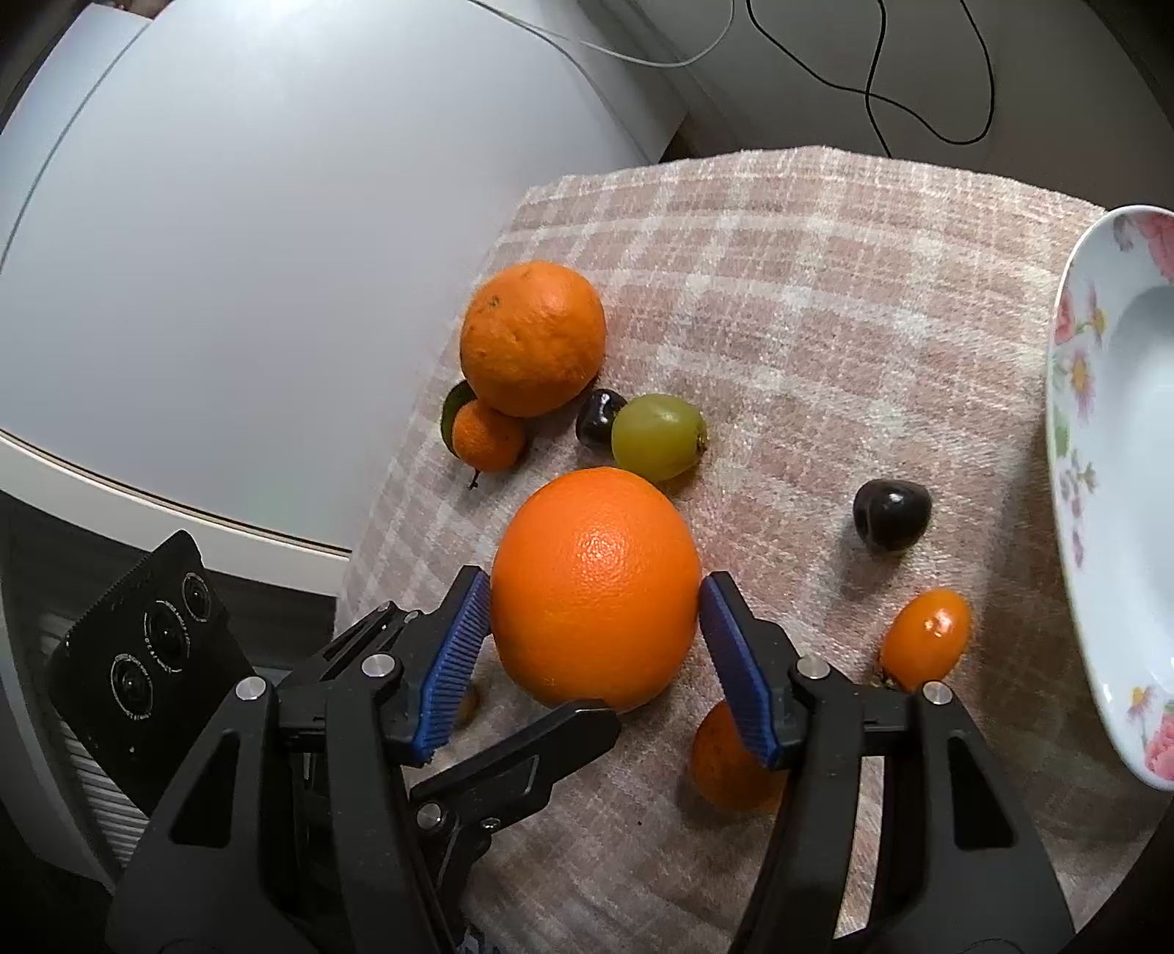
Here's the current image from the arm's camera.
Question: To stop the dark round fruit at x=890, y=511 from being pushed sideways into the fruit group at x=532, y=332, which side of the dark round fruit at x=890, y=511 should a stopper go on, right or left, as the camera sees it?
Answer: left

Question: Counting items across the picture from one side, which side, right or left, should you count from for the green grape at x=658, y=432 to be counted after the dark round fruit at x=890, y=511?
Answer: right

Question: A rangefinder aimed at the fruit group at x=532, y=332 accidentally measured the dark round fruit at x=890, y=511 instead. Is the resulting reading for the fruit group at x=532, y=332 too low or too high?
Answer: too low

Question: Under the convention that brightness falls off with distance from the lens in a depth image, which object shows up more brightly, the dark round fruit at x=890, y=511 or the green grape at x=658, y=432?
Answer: the dark round fruit

